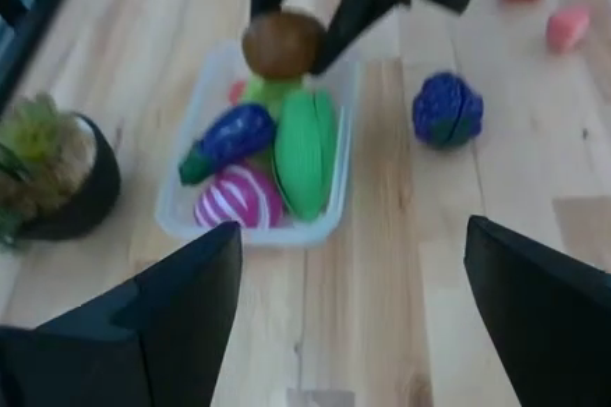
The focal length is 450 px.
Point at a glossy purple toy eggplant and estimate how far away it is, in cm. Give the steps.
Location: (240, 134)
Opposite edges: (183, 161), (270, 117)
Size in the image = √((270 − 183)² + (161 − 117)²) = 97 px
Physical size ≈ 6.4 cm
Distance from the camera = focal length × physical size / size in the image = 450 × 6.4 / 97 = 29.7 cm
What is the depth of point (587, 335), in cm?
6.5
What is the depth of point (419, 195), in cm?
31.8
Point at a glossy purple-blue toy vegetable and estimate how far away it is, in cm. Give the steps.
Location: (448, 105)
Opposite edges: (418, 95), (480, 132)
Size in the image = √((480 − 418)² + (132 − 95)²) = 72 px
Physical size ≈ 4.9 cm
Distance from the camera = focal length × physical size / size in the image = 450 × 4.9 / 72 = 30.6 cm
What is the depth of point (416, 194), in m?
0.32
